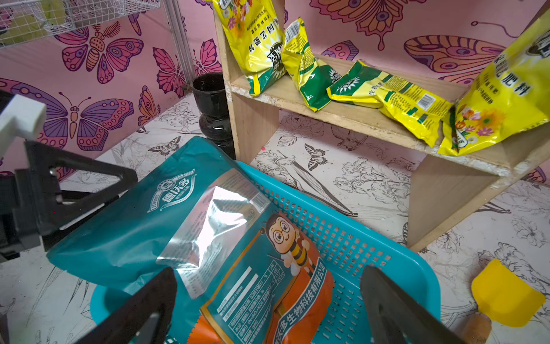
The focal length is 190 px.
### What lateral offset separates the teal basket at (352, 247) from the gripper's fingertips? I need it in metres.
Right by 0.121 meters.

### What lateral offset separates the bag at (249, 19) from the gripper's fingertips? I need it in metres.
Left by 0.030 meters.

### What lateral offset separates the black pot at (207, 85) from the gripper's fingertips? I need it in metres.
Left by 0.142 meters.

